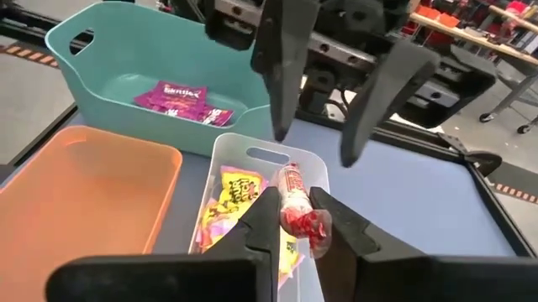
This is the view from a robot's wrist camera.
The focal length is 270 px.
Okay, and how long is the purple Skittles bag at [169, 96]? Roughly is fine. Roughly 85 mm.
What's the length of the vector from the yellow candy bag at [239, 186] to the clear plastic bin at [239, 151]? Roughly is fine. Roughly 44 mm.
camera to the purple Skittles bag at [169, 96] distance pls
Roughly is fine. Roughly 453 mm.
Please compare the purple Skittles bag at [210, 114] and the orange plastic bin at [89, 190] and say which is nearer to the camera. The orange plastic bin.
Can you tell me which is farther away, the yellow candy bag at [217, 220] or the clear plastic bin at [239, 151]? The clear plastic bin.
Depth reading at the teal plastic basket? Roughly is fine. Roughly 409 mm.
